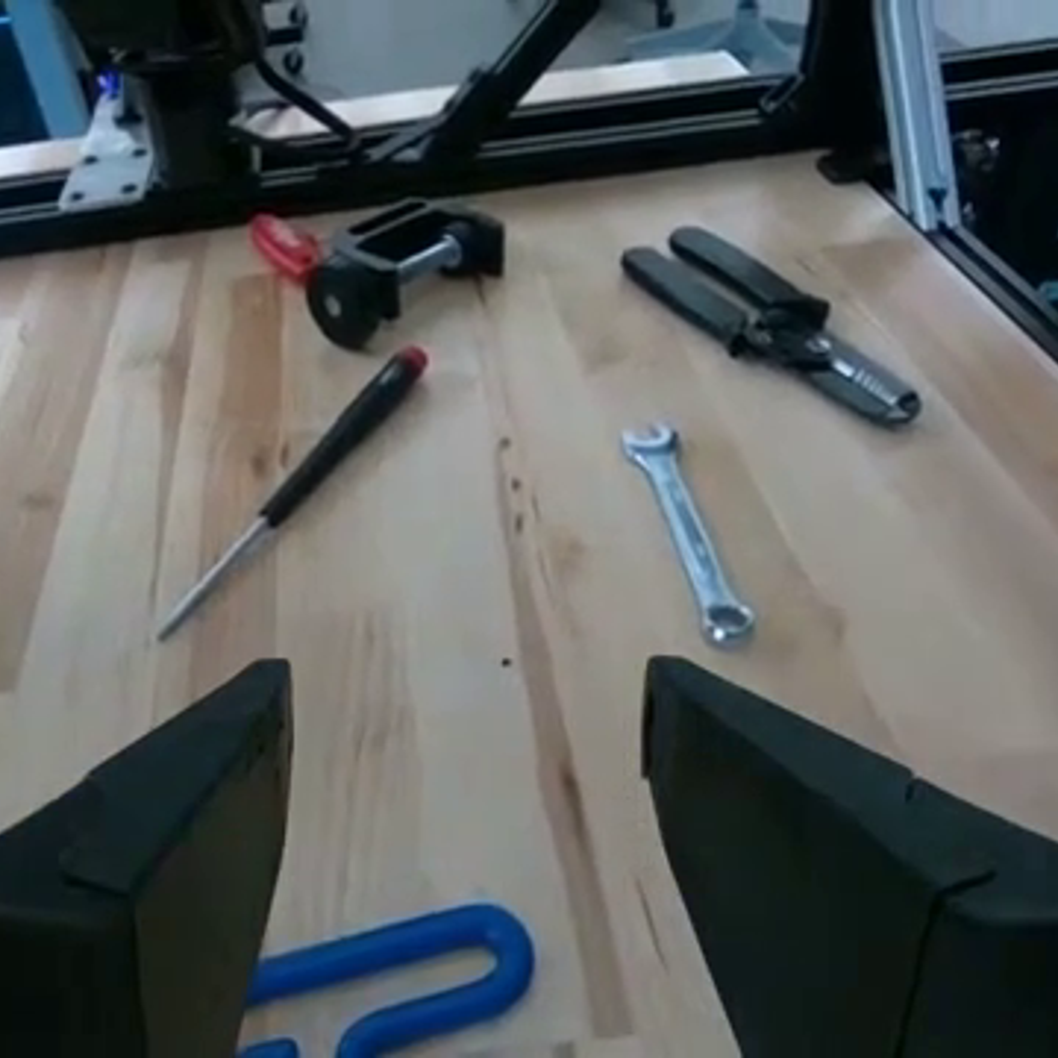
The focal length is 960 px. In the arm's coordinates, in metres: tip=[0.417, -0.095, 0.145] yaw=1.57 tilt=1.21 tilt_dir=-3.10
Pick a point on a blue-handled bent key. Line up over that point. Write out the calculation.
Blue-handled bent key: at (383, 956)
Where the gripper would land: below the picture
Offset right in the picture ≈ -0.030 m
Offset up in the picture ≈ 0.040 m
Picture right, in the arm's axes = (cos(yaw), sin(yaw)) = (cos(1.57), sin(1.57)) = (0.001, 1.000)
Picture up, in the arm's axes = (-sin(yaw), cos(yaw)) = (-1.000, 0.001)
Move = offset right × picture right + offset up × picture up = -0.030 × (0.001, 1.000) + 0.040 × (-1.000, 0.001) = (-0.040, -0.030) m
New position = tip + move = (0.417, -0.095) + (-0.040, -0.030) = (0.377, -0.125) m
Length of the move = √((-0.040)² + (-0.030)²) = 0.050 m
Already lined up (within 0.02 m)? 0.050 ≥ 0.02, so no
